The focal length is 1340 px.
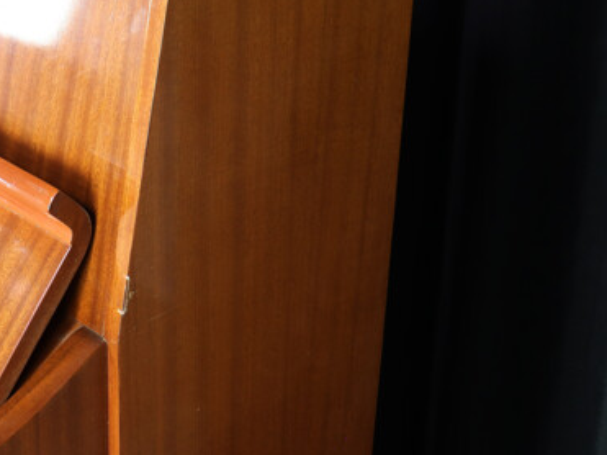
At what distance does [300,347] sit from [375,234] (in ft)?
0.40

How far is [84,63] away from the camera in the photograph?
0.97 metres

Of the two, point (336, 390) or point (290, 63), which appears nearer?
point (290, 63)

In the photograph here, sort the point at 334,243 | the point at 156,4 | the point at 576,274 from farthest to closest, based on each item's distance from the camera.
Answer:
the point at 576,274 > the point at 334,243 > the point at 156,4

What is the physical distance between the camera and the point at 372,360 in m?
1.26

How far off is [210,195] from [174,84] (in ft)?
0.33

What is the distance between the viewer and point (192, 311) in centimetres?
103

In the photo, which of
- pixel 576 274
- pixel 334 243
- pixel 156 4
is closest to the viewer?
pixel 156 4

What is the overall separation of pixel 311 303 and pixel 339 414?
5.6 inches

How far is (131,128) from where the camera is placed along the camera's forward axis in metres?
0.94

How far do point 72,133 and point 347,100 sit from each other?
24 centimetres

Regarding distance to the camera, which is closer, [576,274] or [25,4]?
[25,4]

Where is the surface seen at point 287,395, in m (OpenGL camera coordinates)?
(-0.01, -0.15, -1.17)

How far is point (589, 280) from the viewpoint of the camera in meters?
1.70

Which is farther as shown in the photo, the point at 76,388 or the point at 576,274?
the point at 576,274

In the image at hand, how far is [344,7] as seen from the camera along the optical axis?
1.05 meters

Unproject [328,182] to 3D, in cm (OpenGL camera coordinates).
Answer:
(2, 4, -111)

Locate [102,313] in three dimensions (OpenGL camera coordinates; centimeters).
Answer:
(-15, -6, -98)

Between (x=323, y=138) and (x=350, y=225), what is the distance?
0.34 ft

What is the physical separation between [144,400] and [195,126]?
21 centimetres

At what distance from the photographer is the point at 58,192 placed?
96 cm

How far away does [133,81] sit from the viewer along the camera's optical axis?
3.08 ft

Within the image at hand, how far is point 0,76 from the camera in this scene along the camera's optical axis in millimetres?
1029
